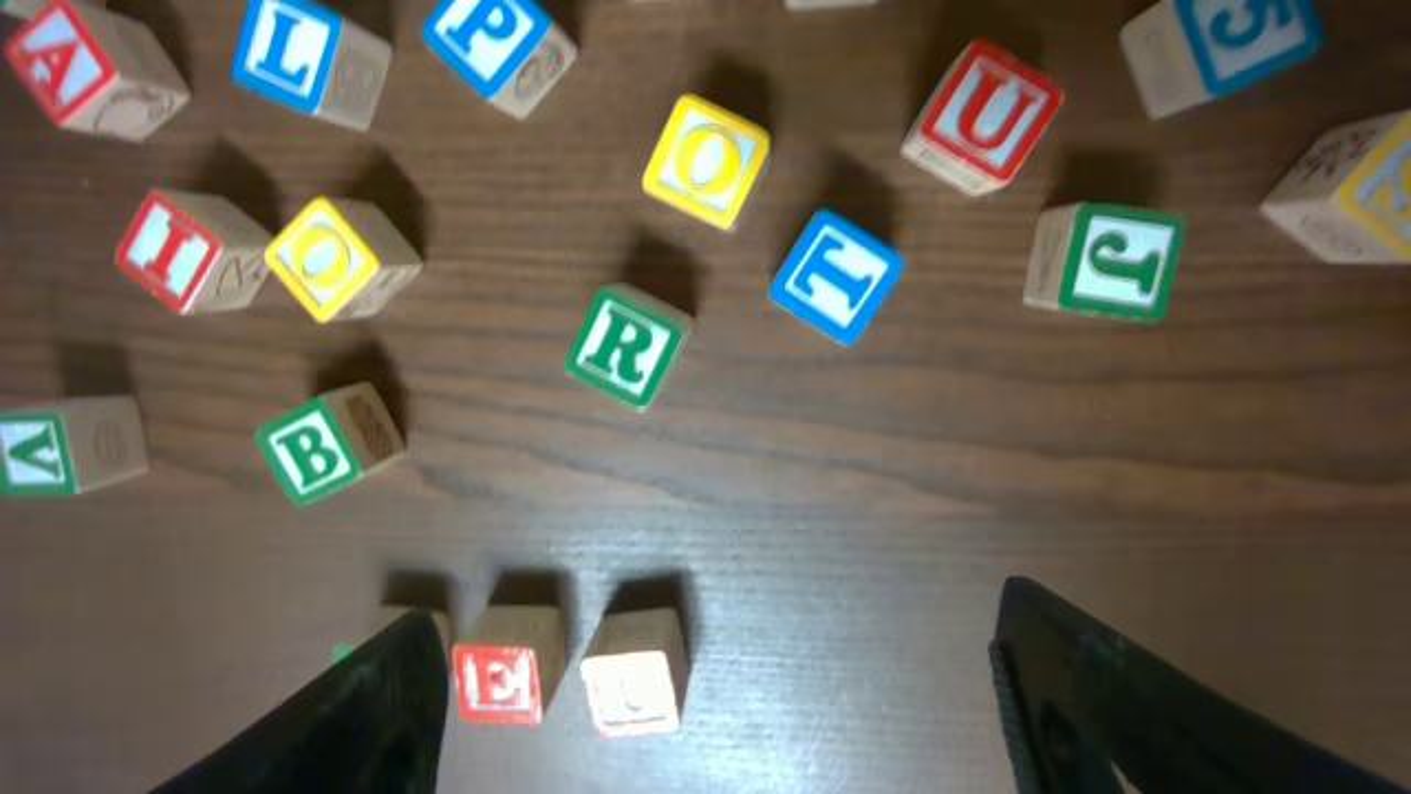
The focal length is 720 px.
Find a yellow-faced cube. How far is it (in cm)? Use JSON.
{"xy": [340, 254], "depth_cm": 22.6}
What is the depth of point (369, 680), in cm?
7.6
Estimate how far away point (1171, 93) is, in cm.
20.6
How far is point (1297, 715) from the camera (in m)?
0.250
